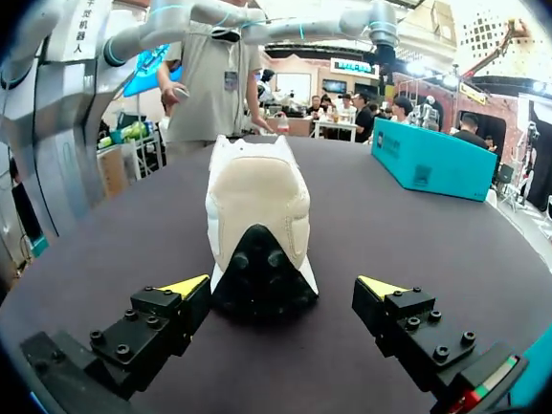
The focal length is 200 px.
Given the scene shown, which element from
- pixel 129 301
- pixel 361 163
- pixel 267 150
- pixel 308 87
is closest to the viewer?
pixel 267 150

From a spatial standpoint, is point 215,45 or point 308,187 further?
point 215,45

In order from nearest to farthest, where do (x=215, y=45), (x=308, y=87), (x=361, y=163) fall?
1. (x=361, y=163)
2. (x=215, y=45)
3. (x=308, y=87)

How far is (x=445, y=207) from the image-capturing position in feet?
1.00

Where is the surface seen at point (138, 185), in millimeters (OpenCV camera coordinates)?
(-336, -53, 406)

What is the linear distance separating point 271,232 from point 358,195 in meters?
0.28

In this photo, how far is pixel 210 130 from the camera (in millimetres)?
928

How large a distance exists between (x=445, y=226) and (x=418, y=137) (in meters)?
0.20

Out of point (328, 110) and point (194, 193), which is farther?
point (328, 110)

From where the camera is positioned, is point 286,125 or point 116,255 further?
point 286,125

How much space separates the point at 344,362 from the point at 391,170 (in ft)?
1.61

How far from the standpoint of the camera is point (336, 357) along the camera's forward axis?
0.11 meters

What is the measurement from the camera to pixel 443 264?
0.18 m

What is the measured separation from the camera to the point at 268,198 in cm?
11.6

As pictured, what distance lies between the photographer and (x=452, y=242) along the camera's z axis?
0.21m

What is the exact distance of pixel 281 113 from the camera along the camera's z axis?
2.59 metres

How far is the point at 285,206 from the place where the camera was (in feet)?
0.39

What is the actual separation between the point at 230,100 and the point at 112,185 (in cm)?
160.4

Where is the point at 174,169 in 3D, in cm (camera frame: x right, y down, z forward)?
(-27.8, -10.1, 49.5)

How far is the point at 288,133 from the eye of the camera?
260.2 cm

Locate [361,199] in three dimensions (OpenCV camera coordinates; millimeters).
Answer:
(151, -14, 335)

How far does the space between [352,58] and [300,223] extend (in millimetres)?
7847

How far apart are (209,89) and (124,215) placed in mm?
810
